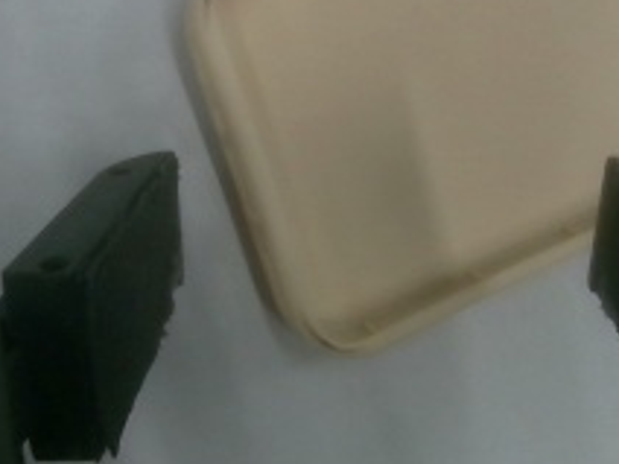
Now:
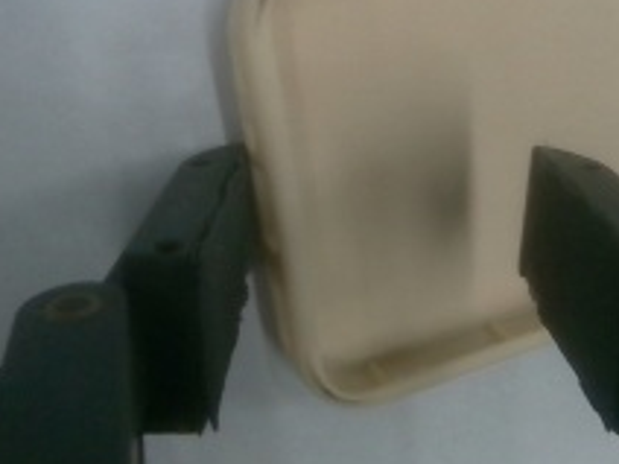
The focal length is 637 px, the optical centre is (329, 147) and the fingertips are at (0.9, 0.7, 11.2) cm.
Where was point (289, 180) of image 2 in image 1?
[259, 154]
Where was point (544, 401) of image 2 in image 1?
[533, 328]
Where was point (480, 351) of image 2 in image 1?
[463, 292]
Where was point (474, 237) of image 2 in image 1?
[437, 197]
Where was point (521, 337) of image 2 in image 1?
[494, 276]
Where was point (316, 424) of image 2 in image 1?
[318, 372]
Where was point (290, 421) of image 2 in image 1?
[294, 377]
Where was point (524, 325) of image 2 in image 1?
[501, 266]
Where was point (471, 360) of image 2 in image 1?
[456, 301]
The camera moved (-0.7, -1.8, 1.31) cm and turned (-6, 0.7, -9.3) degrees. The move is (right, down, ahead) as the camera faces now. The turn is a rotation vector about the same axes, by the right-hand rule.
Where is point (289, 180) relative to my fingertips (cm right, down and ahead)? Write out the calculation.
In image 1: (259, 154)
Lens distortion: small
Without the rotation = (259, 154) rotated by (6, -0.7, 9.3) degrees = (256, 75)
Shift in y = 75 − 180 = -105 px
Pixels from centre = 75 − 147 = -72 px
Depth = (focal length × move down − pixels from centre × move ahead) ÷ shift = (637 × (-1.8) − (-72) × 1.31) ÷ (-105) = (-1146.6 − (-94.32)) ÷ (-105) = -1052.28 ÷ (-105) = 10.0 cm
Right of the camera = (x − centre x) × depth ÷ focal length = (289 − 329) × 10.0 ÷ 637 = -0.6 cm
Down from the camera = (y − centre y) × depth ÷ focal length = (180 − 147) × 10.0 ÷ 637 = 0.5 cm
Offset = (right, down, depth) − fingertips = (-0.6, 0.5, 10.0) − (0.9, 0.7, 11.2) = (-1.5, -0.2, -1.2) cm
Is that point where the fingertips would close? yes
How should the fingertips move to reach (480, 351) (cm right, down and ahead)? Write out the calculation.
In image 1: (463, 292)
Lens distortion: small
Without the rotation = (463, 292) rotated by (6, -0.7, 9.3) degrees = (433, 242)
Shift in y = 242 − 351 = -109 px
Pixels from centre = 242 − 147 = 95 px
Depth = (focal length × move down − pixels from centre × move ahead) ÷ shift = (637 × (-1.8) − 95 × 1.31) ÷ (-109) = (-1146.6 − 124.45) ÷ (-109) = -1271.05 ÷ (-109) = 11.7 cm
Right of the camera = (x − centre x) × depth ÷ focal length = (480 − 329) × 11.7 ÷ 637 = 2.8 cm
Down from the camera = (y − centre y) × depth ÷ focal length = (351 − 147) × 11.7 ÷ 637 = 3.7 cm
Offset = (right, down, depth) − fingertips = (2.8, 3.7, 11.7) − (0.9, 0.7, 11.2) = (1.9, 3.0, 0.5) cm
Is that point where the fingertips would close? no
